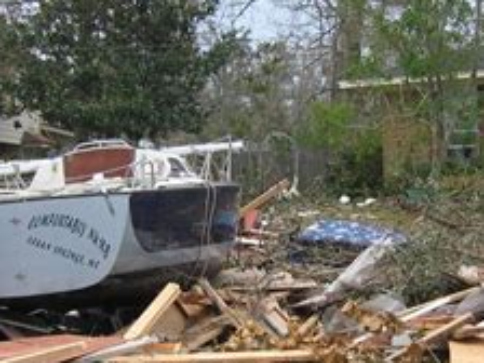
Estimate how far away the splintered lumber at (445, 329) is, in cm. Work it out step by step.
Endpoints: (418, 343), (473, 314)
True span ~ 41.1 cm
Apparent span = sqrt((473 - 418)**2 + (343 - 314)**2) = 62 px
Focal length ~ 1070 px
Distance = focal length * true span / apparent span = 1070 * 41.1 / 62 = 709.3 cm
